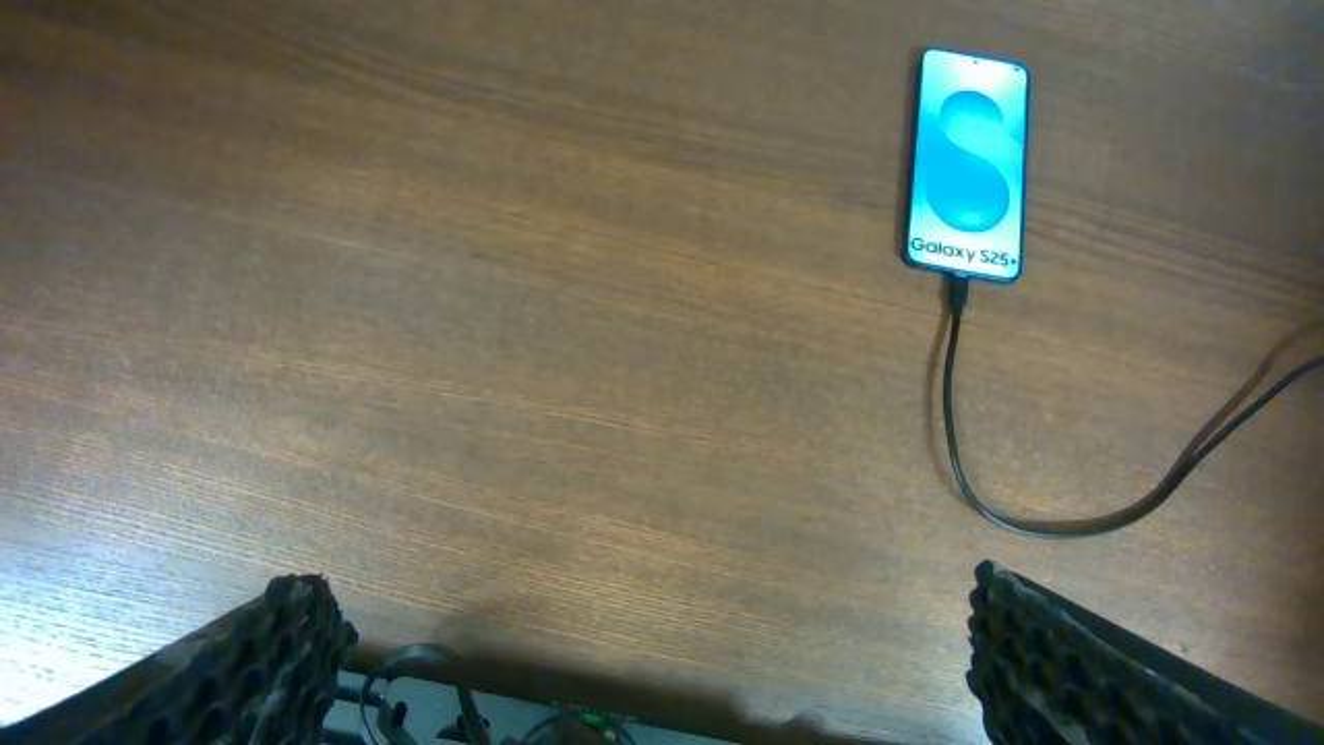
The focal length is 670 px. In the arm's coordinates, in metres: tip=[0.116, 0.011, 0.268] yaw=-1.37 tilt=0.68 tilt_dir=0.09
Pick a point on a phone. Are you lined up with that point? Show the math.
Phone: at (973, 116)
Where the gripper would land if lowered vertically: (613, 547)
Error right in the image ≈ 0.226 m
Error up in the image ≈ 0.275 m
Image right, in the arm's axes = (cos(yaw), sin(yaw)) = (cos(-1.37), sin(-1.37)) = (0.199, -0.980)
Image up, in the arm's axes = (-sin(yaw), cos(yaw)) = (0.980, 0.199)
Move = error right * image right + error up * image up = 0.226 * (0.199, -0.980) + 0.275 * (0.980, 0.199) = (0.314, -0.167) m
Goal = tip + move = (0.116, 0.011) + (0.314, -0.167) = (0.430, -0.156) m
Length of the move = sqrt(0.314^2 + (-0.167)^2) = 0.356 m
Lined up (within 0.02 m)? 0.356 >= 0.02, so no
